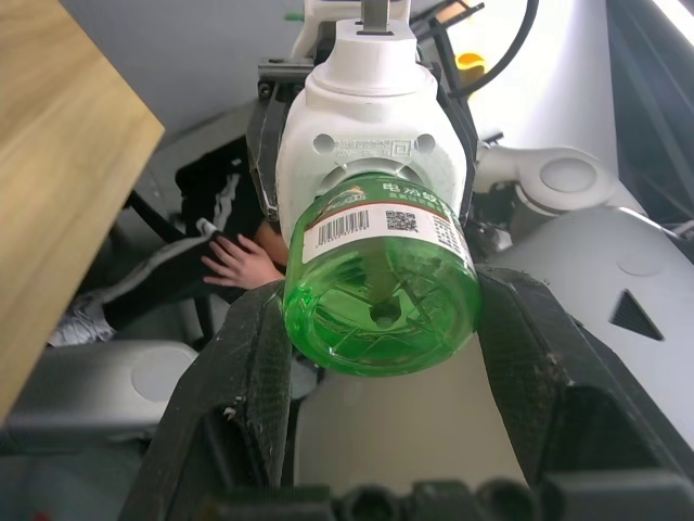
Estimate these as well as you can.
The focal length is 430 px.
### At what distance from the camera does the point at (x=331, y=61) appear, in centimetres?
10.8 centimetres.

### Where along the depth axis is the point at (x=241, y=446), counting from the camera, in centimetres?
6.2 centimetres.

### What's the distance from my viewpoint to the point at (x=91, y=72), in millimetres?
444 millimetres.

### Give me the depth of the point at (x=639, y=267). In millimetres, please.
246 millimetres.

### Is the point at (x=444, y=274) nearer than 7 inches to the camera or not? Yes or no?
Yes.

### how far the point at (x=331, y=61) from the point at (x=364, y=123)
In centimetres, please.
1.9 centimetres.

